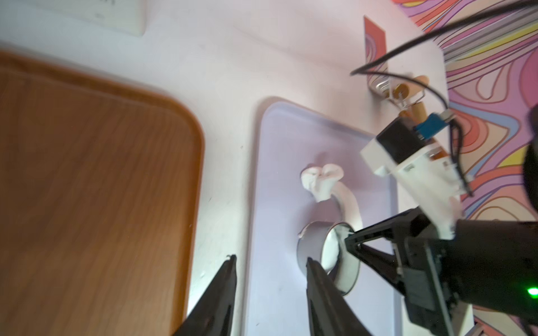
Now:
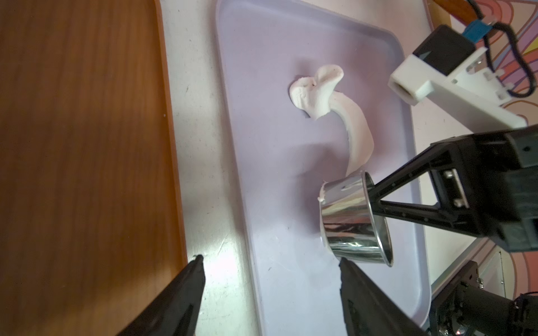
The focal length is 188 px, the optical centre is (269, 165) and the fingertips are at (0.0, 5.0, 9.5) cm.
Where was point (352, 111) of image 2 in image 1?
[348, 199]
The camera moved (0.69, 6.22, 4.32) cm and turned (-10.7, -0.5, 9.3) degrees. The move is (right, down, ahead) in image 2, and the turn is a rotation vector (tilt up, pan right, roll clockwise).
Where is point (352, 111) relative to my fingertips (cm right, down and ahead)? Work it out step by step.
Same point in image 1: (348, 199)
Lens distortion: small, but non-square pixels can throw off triangulation
Depth by eye: about 21.5 cm
Right of the camera: about 9.5 cm
Down from the camera: about -5.7 cm
From the fingertips = (right, down, depth) - fingertips = (9.5, -5.7, 21.5) - (0.0, 5.0, 9.5) = (9.5, -10.7, 12.0) cm
Between the fingers? no
